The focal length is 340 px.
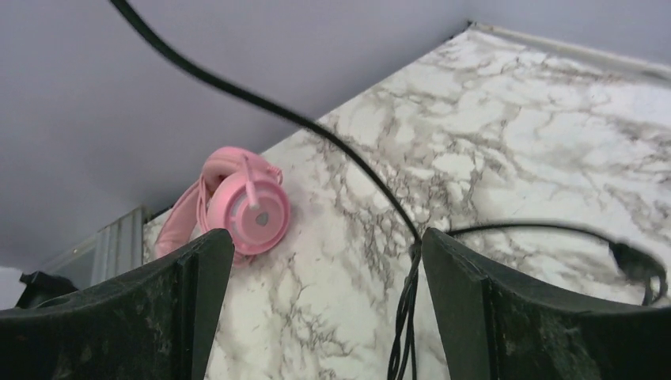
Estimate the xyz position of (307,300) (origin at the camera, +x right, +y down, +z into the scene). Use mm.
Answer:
(-34, 122, 387)

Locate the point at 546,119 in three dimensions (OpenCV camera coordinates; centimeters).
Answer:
(27.0, -9.4, 44.0)

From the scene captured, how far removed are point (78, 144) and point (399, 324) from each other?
1.810 feet

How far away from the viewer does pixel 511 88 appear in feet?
1.646

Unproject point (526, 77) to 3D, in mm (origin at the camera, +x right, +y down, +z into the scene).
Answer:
(282, -171, 508)

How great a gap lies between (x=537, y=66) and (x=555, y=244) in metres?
0.315

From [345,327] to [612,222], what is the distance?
279 mm

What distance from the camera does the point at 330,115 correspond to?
24.48 inches

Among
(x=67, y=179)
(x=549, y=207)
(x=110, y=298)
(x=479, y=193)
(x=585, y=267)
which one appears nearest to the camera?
(x=110, y=298)

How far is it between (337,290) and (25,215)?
553 millimetres

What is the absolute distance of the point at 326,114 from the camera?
0.629 m

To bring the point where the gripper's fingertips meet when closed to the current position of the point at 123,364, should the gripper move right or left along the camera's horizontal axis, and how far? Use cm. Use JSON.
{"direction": "left", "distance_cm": 4.2}

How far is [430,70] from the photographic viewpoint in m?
0.608

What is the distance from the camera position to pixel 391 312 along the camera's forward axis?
1.129 feet

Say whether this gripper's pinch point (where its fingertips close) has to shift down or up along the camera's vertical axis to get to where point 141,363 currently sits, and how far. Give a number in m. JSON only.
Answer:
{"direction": "down", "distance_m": 0.023}

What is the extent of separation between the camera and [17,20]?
431mm

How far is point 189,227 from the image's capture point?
1.679ft

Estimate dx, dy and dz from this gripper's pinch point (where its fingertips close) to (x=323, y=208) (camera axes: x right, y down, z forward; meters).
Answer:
(-0.014, 0.004, 0.324)

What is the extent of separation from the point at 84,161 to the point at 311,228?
15.89 inches

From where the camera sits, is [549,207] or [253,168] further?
[253,168]

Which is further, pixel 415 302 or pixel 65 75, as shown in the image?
pixel 65 75

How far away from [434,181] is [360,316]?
0.192m

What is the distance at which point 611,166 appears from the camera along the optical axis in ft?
1.195

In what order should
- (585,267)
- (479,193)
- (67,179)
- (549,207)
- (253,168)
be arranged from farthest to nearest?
(67,179) > (253,168) > (479,193) > (549,207) > (585,267)

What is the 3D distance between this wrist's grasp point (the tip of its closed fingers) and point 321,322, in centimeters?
24.4

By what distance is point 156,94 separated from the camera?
54.3cm

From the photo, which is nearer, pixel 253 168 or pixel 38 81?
pixel 253 168
